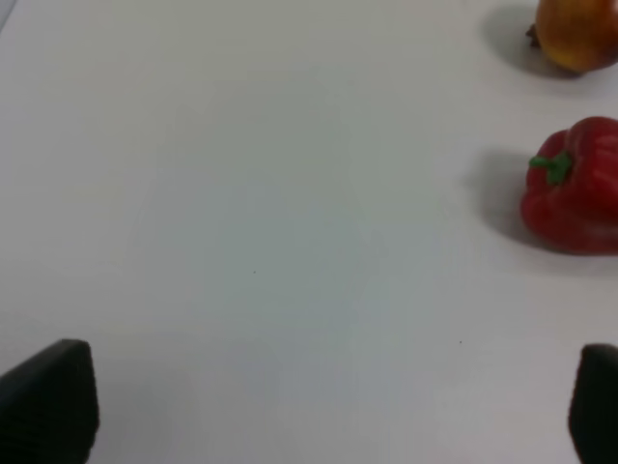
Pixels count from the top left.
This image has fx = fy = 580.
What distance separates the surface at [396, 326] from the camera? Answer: 328 mm
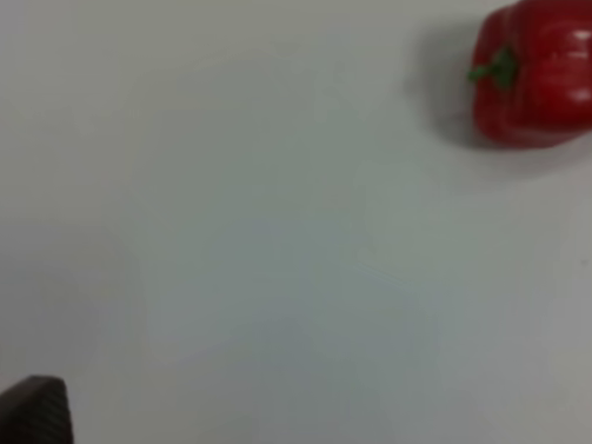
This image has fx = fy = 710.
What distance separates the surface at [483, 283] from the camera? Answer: 355 mm
